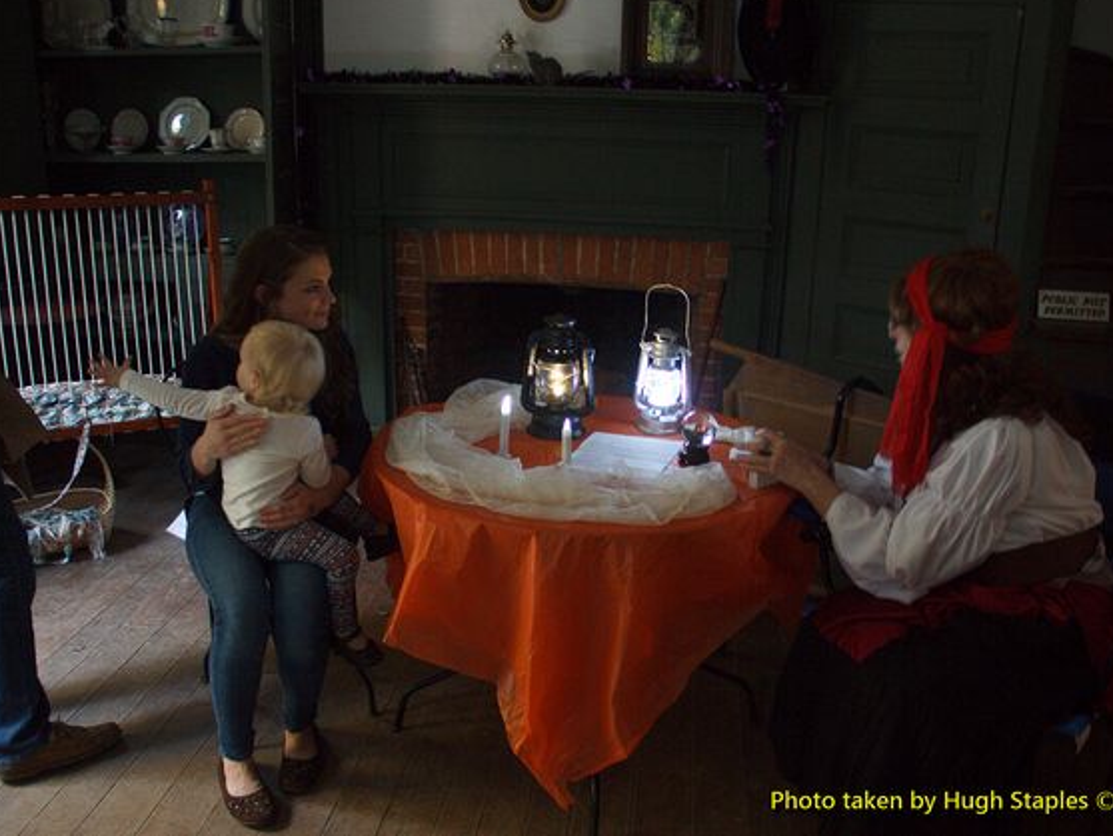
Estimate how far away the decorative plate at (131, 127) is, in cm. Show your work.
Edge pixels: (129, 107), (129, 152)
Actual span ≈ 17.8 cm
Span in the image = 152 - 107 = 45 px
Focal length ≈ 1080 px
Distance from the camera = focal length · actual span / span in the image = 1080 · 17.8 / 45 = 427.2 cm
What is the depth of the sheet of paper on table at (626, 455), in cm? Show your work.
Edge pixels: (574, 449), (676, 458)
Actual span ≈ 20.6 cm
Span in the image = √((676 - 574)² + (458 - 449)²) = 102 px
Distance from the camera = focal length · actual span / span in the image = 1080 · 20.6 / 102 = 218.1 cm
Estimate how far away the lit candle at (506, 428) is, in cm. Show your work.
Edge pixels: (507, 393), (503, 457)
Actual span ≈ 12.8 cm
Span in the image = √((507 - 503)² + (457 - 393)²) = 64 px
Distance from the camera = focal length · actual span / span in the image = 1080 · 12.8 / 64 = 216.0 cm
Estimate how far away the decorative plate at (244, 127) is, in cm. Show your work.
Edge pixels: (249, 107), (249, 152)
Actual span ≈ 17.5 cm
Span in the image = 152 - 107 = 45 px
Distance from the camera = focal length · actual span / span in the image = 1080 · 17.5 / 45 = 420.0 cm
